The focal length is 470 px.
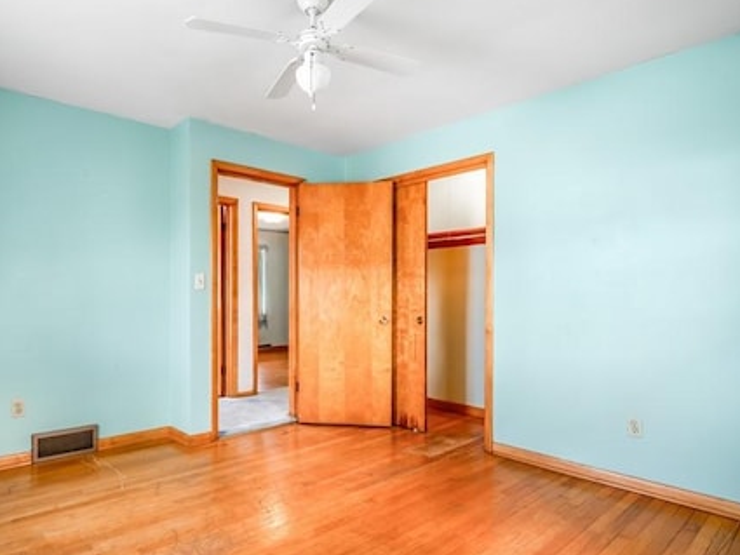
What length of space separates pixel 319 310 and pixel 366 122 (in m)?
1.64

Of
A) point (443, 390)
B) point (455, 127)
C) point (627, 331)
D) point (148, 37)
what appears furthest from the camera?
point (443, 390)

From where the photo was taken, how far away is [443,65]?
9.36 ft

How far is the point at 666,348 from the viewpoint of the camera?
2.90 metres

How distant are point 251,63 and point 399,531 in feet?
8.57

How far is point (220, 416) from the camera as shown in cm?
409

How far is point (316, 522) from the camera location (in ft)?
7.50

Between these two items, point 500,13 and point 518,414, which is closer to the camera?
point 500,13

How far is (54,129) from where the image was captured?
299 centimetres

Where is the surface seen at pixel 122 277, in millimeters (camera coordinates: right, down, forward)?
(-1891, 1, 3316)

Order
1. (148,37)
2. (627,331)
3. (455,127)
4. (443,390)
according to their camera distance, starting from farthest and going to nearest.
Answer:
1. (443,390)
2. (455,127)
3. (627,331)
4. (148,37)

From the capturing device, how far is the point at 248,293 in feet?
16.7

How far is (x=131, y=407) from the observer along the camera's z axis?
3.31 meters

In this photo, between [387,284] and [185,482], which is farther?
[387,284]

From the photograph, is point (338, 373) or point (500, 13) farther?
point (338, 373)

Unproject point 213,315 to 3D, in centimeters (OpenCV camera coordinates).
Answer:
(-126, 31, 355)

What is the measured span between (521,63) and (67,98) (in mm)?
2937

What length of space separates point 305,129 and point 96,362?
2.42 m

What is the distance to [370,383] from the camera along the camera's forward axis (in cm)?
411

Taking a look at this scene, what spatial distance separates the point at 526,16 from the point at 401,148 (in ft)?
6.05

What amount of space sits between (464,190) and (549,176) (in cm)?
142

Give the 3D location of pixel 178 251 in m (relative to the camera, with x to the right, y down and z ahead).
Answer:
(-1.53, -0.21, 3.53)

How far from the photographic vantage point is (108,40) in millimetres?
2314
